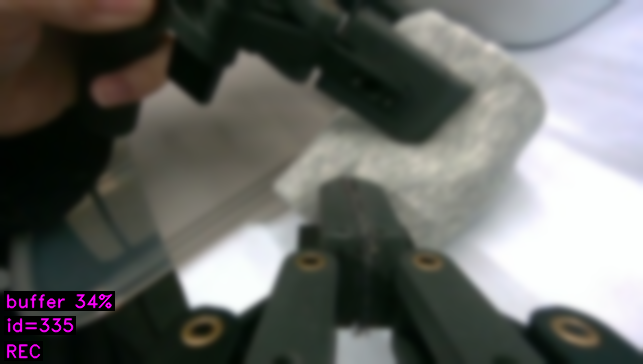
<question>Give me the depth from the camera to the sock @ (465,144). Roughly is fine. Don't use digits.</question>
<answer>ten centimetres</answer>
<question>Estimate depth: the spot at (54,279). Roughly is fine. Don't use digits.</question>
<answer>fourteen centimetres</answer>
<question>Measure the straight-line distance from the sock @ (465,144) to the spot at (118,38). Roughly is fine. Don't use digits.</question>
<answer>eleven centimetres</answer>
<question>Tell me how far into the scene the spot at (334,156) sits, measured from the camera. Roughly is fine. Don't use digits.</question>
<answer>eleven centimetres</answer>
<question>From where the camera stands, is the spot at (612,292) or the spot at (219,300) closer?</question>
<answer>the spot at (612,292)</answer>
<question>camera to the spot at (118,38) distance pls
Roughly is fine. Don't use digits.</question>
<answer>ten centimetres</answer>
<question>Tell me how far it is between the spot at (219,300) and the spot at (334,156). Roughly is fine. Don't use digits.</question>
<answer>seven centimetres</answer>
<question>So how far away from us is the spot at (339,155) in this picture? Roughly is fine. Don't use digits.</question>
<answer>eleven centimetres</answer>
